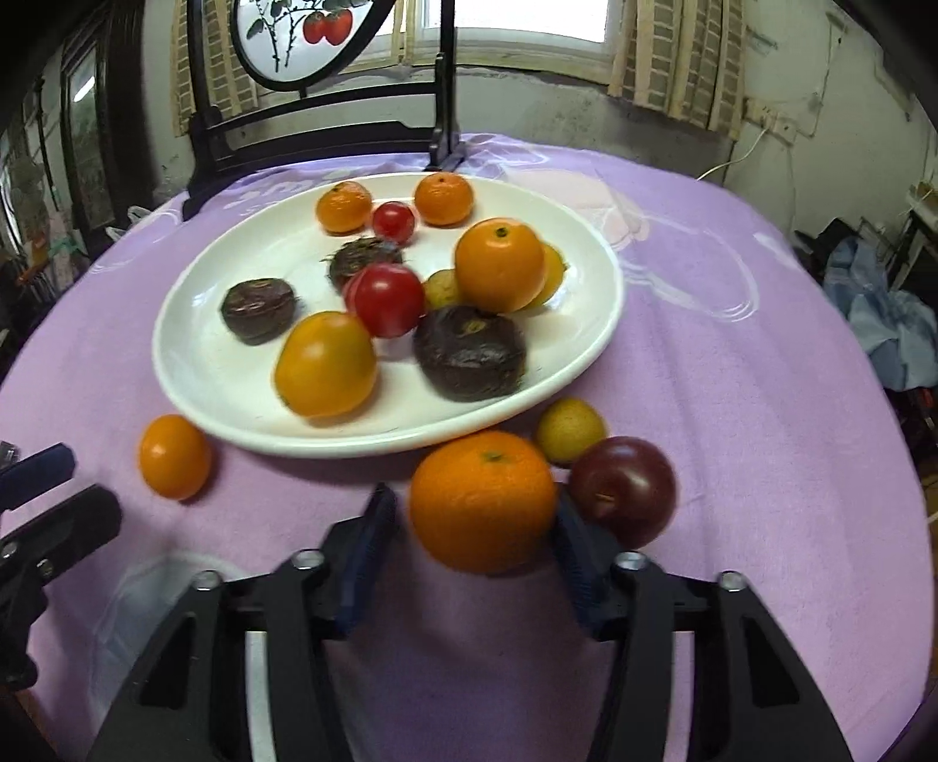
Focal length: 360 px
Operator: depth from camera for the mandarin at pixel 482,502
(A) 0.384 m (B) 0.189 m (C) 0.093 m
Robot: C
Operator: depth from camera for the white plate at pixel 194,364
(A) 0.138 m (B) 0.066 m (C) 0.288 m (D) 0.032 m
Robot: A
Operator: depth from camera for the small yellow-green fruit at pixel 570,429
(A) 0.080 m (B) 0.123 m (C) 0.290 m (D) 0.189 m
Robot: B
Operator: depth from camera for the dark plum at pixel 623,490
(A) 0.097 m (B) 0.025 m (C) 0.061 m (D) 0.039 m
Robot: A
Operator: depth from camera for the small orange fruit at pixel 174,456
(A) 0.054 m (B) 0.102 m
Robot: B
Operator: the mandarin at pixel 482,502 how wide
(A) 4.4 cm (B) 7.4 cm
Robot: A
